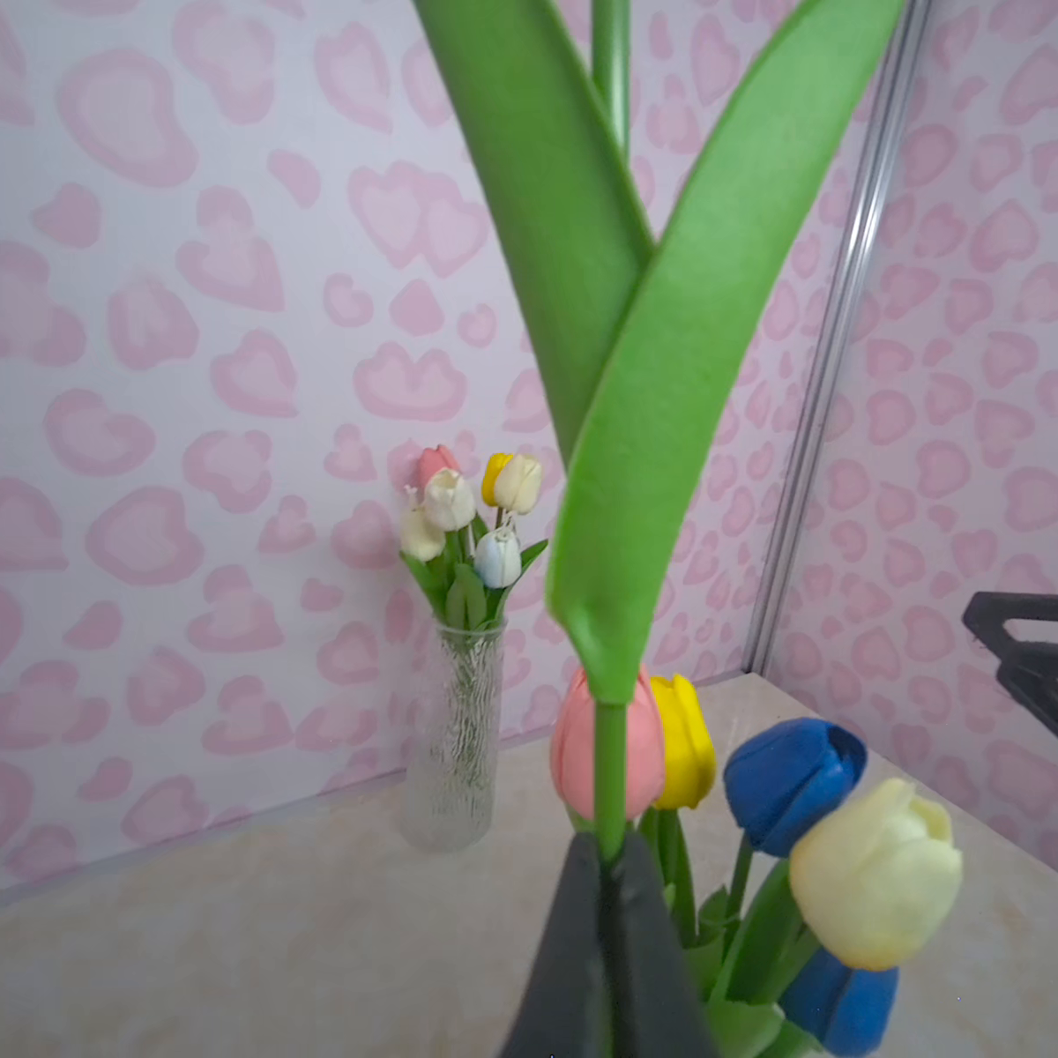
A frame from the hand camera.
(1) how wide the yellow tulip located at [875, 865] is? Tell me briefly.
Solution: It measures about 4.3 centimeters.
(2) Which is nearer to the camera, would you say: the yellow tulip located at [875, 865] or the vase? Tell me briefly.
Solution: The yellow tulip, it seems.
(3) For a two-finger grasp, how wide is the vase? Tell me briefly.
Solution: Around 7.3 centimeters, I'd say.
